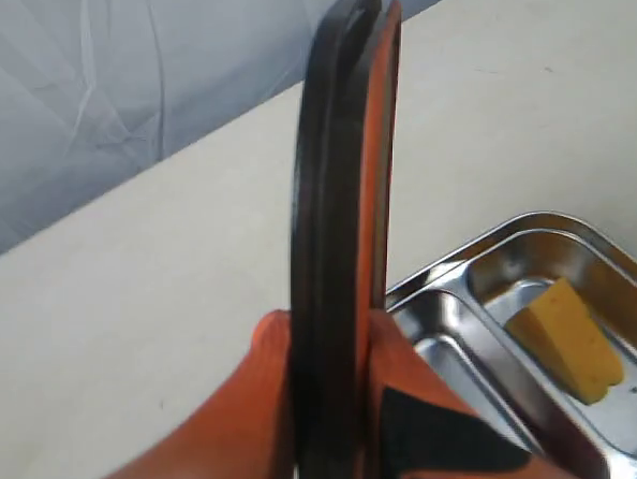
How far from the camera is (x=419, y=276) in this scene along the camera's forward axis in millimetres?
331

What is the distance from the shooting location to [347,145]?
0.269ft

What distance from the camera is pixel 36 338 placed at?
0.436m

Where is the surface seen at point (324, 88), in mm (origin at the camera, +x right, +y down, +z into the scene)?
(1, -24, 84)

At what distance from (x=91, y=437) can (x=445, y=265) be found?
0.880ft

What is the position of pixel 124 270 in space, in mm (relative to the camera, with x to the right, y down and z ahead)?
(-167, 26, 462)

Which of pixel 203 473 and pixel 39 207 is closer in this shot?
pixel 203 473

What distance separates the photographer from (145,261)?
1.523ft

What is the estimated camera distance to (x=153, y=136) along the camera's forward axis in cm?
59.4

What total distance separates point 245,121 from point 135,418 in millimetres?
309

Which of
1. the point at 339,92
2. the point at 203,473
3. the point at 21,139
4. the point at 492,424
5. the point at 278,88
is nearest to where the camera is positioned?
the point at 203,473

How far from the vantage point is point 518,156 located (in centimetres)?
46.0

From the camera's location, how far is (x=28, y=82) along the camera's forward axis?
48.9 cm

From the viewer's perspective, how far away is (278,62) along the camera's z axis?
0.621m

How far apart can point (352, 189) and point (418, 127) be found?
17.48 inches

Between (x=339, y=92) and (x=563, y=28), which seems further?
(x=563, y=28)

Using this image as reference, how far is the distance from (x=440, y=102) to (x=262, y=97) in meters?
0.228

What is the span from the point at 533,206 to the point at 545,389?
0.176 m

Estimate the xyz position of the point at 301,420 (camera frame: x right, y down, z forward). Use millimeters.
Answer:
(-3, 30, 91)

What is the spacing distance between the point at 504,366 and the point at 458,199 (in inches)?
6.40

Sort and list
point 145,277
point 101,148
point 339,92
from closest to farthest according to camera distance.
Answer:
point 339,92, point 145,277, point 101,148

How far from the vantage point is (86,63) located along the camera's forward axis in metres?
0.506

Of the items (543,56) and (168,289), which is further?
(543,56)
